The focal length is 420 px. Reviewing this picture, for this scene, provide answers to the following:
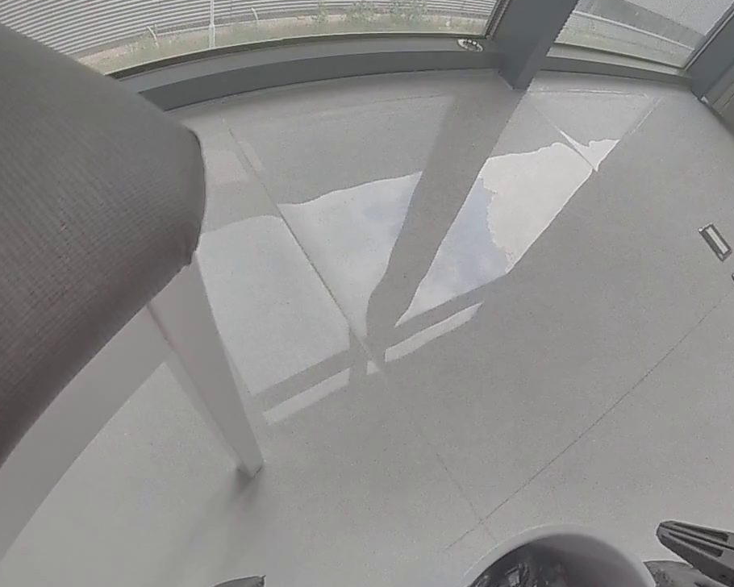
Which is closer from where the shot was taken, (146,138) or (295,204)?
(146,138)

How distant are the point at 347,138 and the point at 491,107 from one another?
0.431 m

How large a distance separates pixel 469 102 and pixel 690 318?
744mm

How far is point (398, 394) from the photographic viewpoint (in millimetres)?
563

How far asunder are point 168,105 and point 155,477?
0.660m

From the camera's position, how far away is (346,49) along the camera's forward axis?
894 millimetres

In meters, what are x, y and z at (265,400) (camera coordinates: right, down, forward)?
(-0.133, 0.134, 0.530)

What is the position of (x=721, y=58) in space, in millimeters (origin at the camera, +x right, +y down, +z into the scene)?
(1687, -1313, 1547)

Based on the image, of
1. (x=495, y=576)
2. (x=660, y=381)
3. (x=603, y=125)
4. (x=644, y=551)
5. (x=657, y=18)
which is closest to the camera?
(x=495, y=576)

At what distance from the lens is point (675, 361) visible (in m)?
0.698

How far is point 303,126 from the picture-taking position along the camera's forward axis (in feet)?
2.706

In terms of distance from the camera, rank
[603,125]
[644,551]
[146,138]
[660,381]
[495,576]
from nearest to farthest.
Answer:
[146,138] < [495,576] < [644,551] < [660,381] < [603,125]

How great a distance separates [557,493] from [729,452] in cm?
46.7

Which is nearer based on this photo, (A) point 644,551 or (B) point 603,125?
(A) point 644,551

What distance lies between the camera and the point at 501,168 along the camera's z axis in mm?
884

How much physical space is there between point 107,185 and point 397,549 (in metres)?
0.491

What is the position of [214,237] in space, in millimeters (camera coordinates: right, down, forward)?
(-235, -90, 649)

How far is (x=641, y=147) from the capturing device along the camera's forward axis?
3.772 ft

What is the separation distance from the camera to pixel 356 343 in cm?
59.5

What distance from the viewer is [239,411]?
0.979 feet

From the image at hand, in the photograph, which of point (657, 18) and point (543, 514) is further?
point (657, 18)

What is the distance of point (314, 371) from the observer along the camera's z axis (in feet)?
1.840

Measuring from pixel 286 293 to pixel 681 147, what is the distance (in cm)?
152.0
